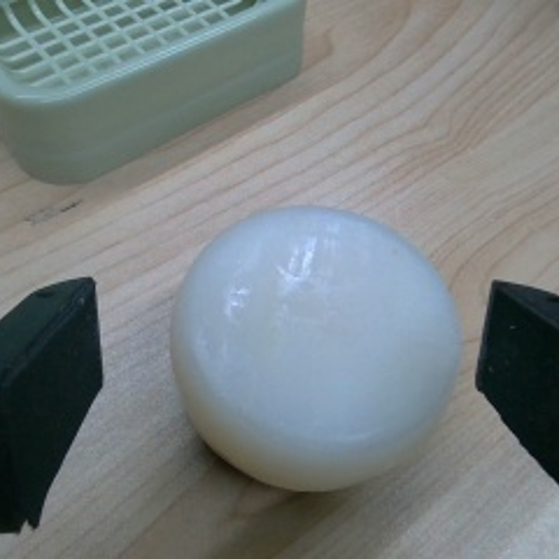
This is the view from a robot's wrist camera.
(1) Which half of the photo could be discarded by mistake without losing the part of the pale green slatted soap dish at (94, 75), left or right?
Solution: right
(2) Where would you grab the pale green slatted soap dish at (94, 75), its left or right side, to pull it out toward the nearest side edge of the image?
Solution: left
